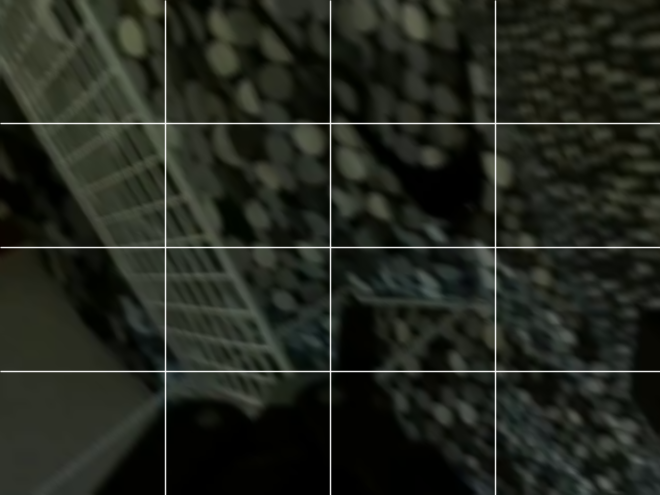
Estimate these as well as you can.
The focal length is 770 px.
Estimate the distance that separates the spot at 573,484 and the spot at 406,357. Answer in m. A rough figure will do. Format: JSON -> {"estimate_m": 0.18}
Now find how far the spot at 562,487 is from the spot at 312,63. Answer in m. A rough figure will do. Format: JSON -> {"estimate_m": 0.38}
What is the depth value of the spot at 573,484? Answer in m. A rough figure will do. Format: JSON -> {"estimate_m": 0.58}
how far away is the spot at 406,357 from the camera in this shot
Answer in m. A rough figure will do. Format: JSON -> {"estimate_m": 0.68}
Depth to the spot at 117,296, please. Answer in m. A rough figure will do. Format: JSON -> {"estimate_m": 1.34}
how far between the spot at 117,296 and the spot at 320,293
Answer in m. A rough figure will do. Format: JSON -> {"estimate_m": 0.70}
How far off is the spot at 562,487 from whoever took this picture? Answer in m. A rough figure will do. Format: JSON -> {"estimate_m": 0.60}
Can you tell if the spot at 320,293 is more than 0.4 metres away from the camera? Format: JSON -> {"estimate": true}
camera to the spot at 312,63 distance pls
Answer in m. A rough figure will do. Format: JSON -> {"estimate_m": 0.56}
